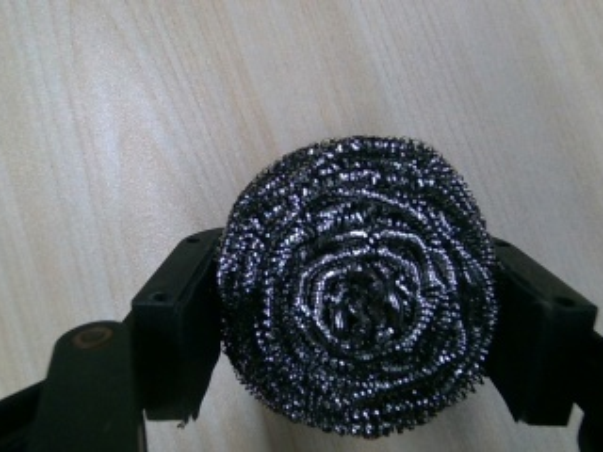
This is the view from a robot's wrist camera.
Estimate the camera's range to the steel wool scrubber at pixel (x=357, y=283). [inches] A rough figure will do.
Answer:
3 inches
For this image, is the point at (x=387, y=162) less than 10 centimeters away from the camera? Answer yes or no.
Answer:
Yes
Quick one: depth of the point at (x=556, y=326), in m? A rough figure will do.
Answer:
0.07 meters
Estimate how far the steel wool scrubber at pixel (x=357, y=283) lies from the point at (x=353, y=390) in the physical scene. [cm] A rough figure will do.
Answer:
2 centimeters
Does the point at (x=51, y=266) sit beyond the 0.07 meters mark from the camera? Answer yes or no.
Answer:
Yes
